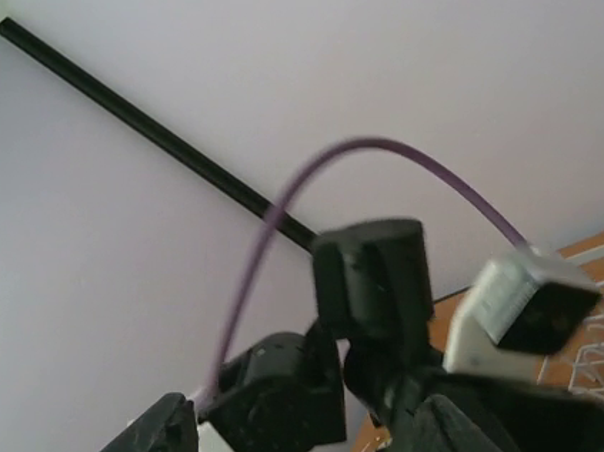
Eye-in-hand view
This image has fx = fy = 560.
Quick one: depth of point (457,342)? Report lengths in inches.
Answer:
10.2 inches.
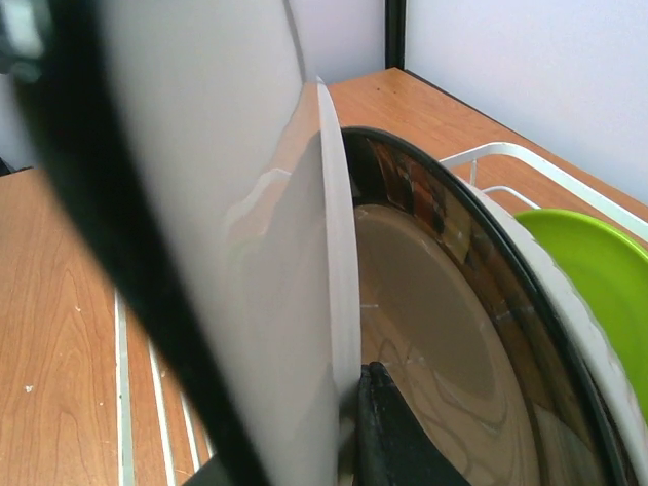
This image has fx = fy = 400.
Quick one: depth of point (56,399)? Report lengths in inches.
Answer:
12.6 inches.
